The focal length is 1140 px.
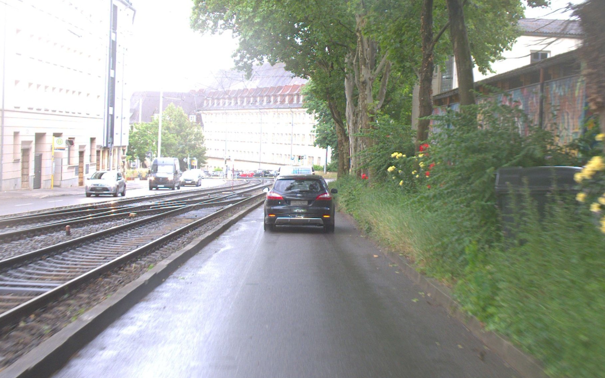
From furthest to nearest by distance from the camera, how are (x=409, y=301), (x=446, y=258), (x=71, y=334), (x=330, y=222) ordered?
(x=330, y=222), (x=446, y=258), (x=409, y=301), (x=71, y=334)

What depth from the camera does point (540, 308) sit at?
10.2 meters

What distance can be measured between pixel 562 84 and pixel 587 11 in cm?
1819

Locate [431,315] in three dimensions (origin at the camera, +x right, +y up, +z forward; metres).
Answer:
(1.49, -1.46, 13.18)

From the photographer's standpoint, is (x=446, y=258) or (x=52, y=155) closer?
(x=446, y=258)

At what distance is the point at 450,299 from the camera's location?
543 inches

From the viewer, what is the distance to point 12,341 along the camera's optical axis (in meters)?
10.9

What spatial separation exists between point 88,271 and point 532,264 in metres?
9.18

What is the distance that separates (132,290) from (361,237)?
12445mm

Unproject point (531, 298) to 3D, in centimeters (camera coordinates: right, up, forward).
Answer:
(211, -101, 1051)

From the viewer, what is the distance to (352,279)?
57.5 feet

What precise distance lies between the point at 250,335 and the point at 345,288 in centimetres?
499

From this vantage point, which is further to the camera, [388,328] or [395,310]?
[395,310]

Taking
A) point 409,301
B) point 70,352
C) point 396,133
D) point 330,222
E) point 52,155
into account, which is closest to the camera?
point 70,352

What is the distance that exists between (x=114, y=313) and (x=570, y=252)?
5658 mm

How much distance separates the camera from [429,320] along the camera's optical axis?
12913mm

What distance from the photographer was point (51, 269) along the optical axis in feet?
59.9

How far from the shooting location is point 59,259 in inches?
775

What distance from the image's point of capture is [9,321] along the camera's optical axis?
42.3ft

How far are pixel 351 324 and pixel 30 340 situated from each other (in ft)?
11.3

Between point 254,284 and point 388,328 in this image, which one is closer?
point 388,328

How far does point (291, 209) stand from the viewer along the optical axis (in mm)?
27962

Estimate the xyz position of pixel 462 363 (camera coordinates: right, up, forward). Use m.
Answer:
(1.42, -1.54, 10.10)
